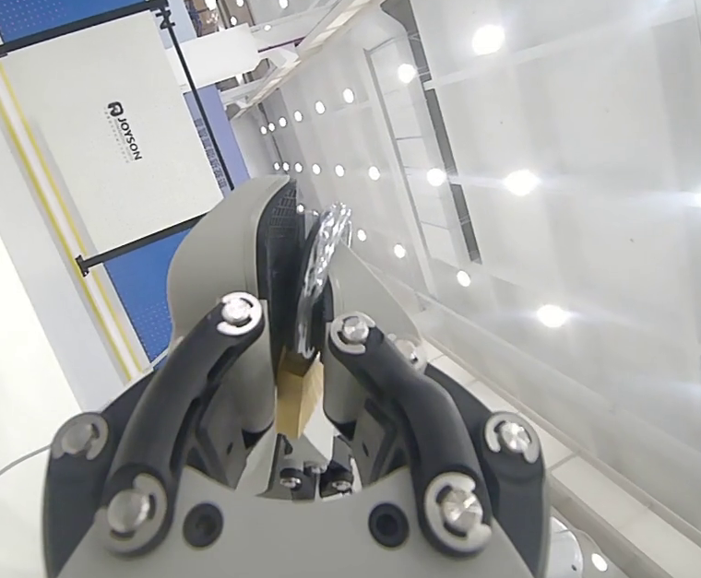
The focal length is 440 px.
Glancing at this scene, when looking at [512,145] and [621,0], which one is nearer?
[621,0]

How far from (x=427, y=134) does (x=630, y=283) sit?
3244 mm

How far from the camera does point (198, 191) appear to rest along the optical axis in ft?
9.904

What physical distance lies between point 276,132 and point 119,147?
556.3 centimetres

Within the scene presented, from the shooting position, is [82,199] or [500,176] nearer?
[82,199]

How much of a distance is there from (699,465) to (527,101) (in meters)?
4.589

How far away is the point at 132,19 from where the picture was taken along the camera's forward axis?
8.260 ft

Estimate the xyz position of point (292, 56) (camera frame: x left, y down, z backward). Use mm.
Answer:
(931, -3838, -6787)

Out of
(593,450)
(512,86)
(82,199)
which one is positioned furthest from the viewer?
(593,450)

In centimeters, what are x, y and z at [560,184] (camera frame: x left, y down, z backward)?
(-241.1, -119.5, -514.1)

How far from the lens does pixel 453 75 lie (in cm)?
553.8

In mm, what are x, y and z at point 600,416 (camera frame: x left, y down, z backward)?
(-3310, 1670, -6358)

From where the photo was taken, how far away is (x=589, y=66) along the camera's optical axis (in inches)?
164.76

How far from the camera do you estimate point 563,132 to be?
4.769 m

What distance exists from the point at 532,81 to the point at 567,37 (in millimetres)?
603

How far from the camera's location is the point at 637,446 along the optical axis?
6.107 meters

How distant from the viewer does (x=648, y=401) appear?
18.592ft

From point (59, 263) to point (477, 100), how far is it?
197.44 inches

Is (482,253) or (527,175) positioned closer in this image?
(527,175)

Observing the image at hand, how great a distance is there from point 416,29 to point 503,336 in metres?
4.731

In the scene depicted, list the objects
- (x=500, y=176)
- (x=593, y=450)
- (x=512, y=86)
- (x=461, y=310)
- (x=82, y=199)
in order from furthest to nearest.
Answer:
(x=461, y=310), (x=593, y=450), (x=500, y=176), (x=512, y=86), (x=82, y=199)

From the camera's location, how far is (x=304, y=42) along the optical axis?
6.576m

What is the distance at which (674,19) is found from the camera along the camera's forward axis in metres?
3.442
